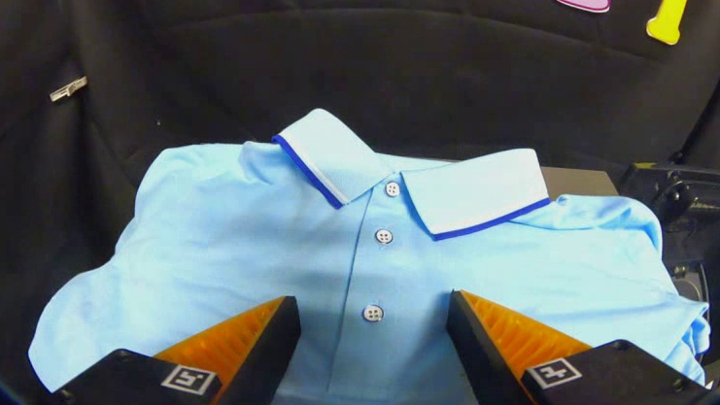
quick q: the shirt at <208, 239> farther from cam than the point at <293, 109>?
no
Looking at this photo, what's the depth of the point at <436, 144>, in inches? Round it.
30in
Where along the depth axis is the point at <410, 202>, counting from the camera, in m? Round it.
0.19m
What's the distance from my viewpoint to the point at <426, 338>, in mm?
132mm
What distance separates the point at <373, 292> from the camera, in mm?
150mm
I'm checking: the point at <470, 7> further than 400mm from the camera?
yes
